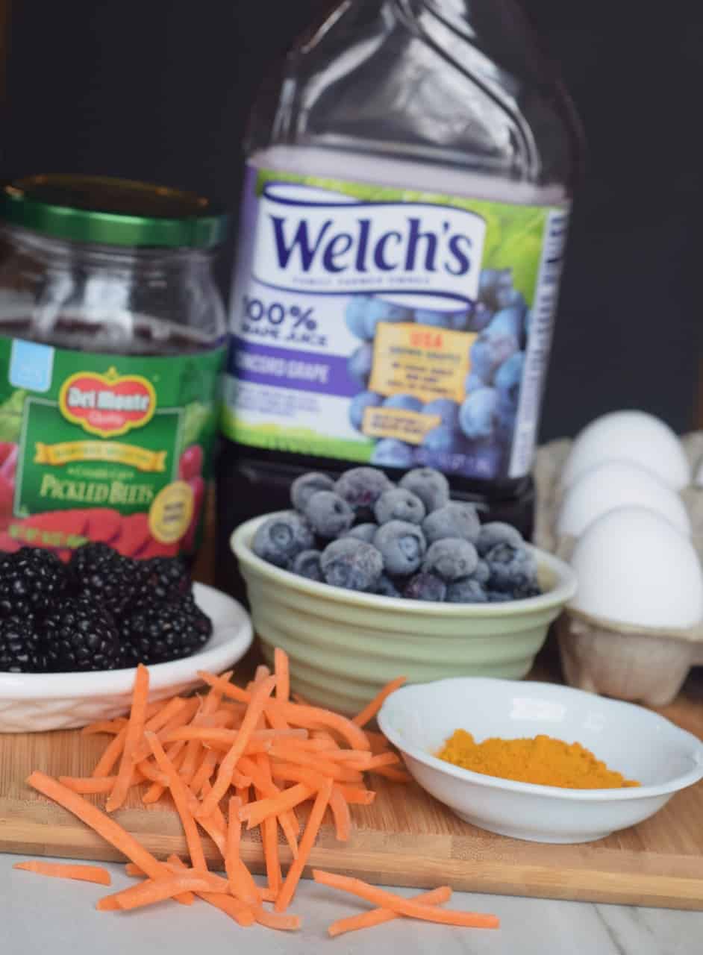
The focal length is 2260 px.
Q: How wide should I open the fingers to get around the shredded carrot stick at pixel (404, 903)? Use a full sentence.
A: In reality, the shredded carrot stick at pixel (404, 903) is 4 millimetres wide.
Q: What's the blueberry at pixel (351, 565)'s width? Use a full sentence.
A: A grasp on the blueberry at pixel (351, 565) requires a jaw opening of about 19 millimetres.
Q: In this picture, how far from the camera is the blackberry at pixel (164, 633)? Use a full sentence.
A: The image puts the blackberry at pixel (164, 633) at a depth of 678 millimetres.
